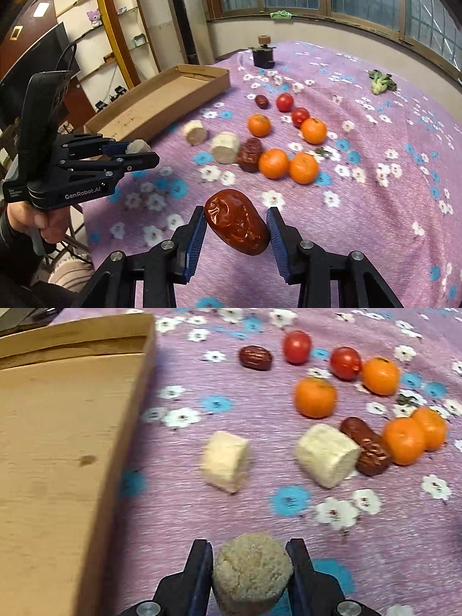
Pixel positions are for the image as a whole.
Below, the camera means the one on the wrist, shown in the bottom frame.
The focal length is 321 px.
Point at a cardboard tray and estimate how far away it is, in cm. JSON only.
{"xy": [3, 463], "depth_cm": 18.7}
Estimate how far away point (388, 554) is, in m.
0.167
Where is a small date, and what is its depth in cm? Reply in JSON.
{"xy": [256, 358], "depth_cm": 27.0}
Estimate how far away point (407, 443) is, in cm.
19.7
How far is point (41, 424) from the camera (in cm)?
21.5
